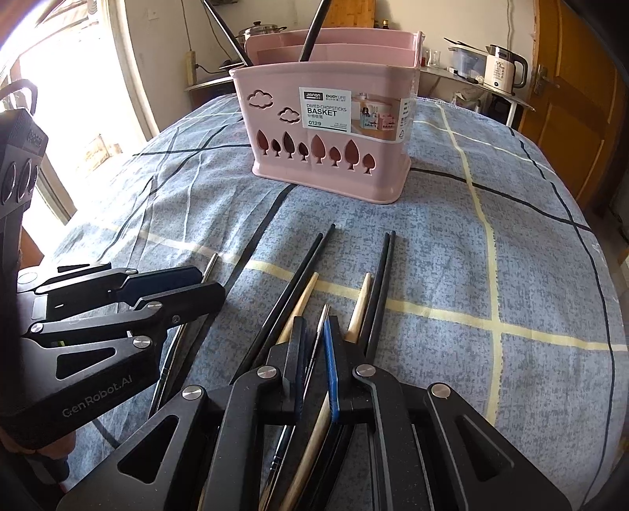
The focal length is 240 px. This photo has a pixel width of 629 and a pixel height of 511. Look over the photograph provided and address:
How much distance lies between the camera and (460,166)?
21.4 centimetres

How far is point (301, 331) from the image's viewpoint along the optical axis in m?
0.11

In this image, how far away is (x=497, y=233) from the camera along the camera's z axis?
15.3 cm

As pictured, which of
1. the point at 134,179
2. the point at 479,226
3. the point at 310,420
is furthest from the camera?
the point at 134,179

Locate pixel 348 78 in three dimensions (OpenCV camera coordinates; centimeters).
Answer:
(2.2, -11.6, 11.8)

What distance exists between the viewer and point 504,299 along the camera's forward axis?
0.395 feet

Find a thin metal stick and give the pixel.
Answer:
(322,314)

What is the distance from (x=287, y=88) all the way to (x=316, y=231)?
4.30 inches

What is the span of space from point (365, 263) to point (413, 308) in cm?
4.1

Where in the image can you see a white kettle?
[503, 66]

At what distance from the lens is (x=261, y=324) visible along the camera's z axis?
0.13 m

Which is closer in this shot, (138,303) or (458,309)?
(138,303)

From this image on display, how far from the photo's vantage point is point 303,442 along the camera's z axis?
91 millimetres

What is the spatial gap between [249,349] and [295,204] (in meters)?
0.11

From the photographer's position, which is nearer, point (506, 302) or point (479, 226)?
point (506, 302)

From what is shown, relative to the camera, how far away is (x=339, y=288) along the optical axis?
140 millimetres

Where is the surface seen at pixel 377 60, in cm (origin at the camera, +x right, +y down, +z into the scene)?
(4.8, -15.2, 12.8)

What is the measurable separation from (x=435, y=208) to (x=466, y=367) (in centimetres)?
12.4

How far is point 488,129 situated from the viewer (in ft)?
0.98
